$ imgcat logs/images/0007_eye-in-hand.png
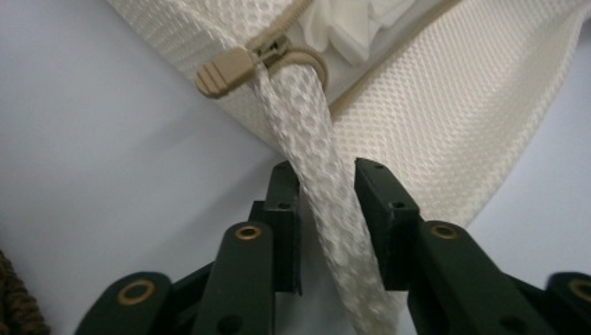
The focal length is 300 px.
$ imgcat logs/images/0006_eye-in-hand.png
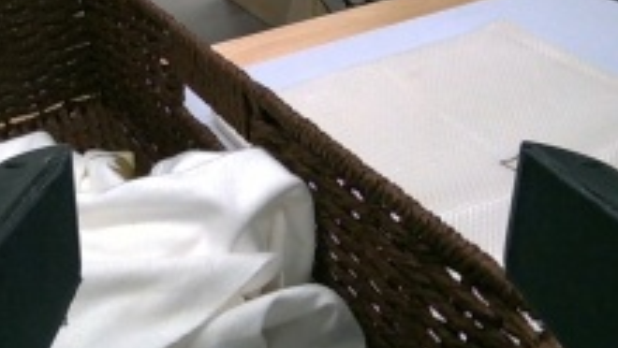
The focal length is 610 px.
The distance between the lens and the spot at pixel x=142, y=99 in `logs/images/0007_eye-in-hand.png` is 5.3 inches.
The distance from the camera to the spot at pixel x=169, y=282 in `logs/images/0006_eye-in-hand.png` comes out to 7.3 inches.
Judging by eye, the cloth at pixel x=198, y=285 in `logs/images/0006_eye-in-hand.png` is 7.4 inches from the camera.
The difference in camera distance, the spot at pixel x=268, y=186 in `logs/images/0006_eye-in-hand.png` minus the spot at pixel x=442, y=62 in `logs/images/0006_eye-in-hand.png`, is -12.0 inches.
